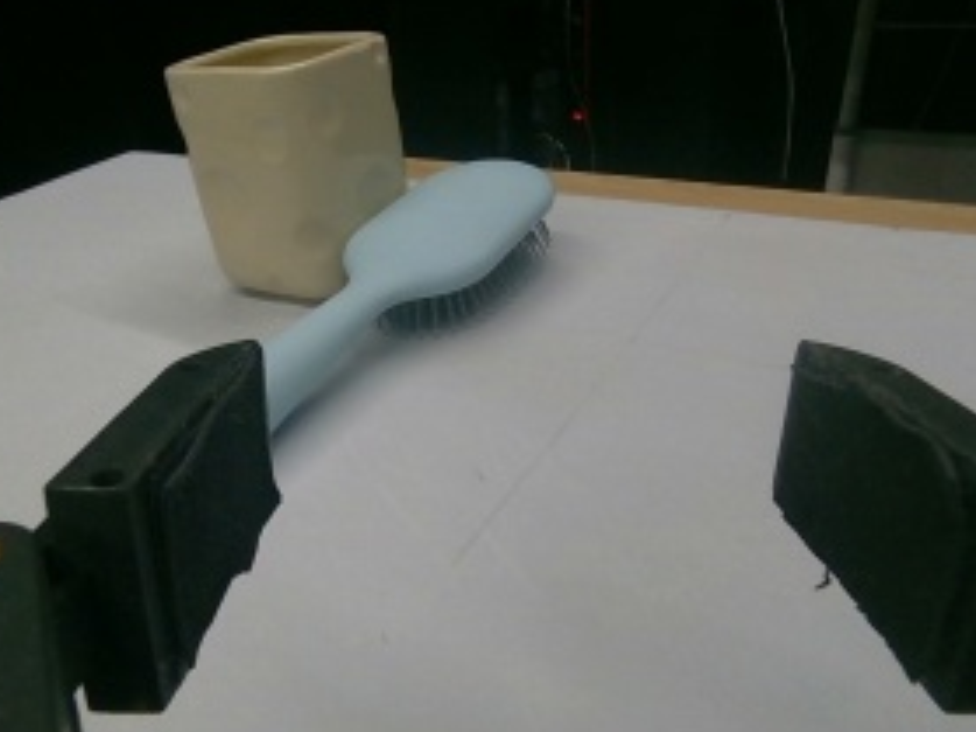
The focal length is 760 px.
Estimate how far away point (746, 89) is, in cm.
150.0
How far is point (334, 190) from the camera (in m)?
0.331
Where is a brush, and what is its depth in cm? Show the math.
Location: (453, 243)
Edges: (365, 226), (423, 326)
Apparent span = sqrt((423 - 365)**2 + (326 - 226)**2) = 116 px
True span ~ 5.0 cm
Distance = focal length * true span / apparent span = 760 * 5.0 / 116 = 32.8 cm
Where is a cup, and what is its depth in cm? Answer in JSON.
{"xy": [281, 99], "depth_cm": 30.3}
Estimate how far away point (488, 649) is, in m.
0.185
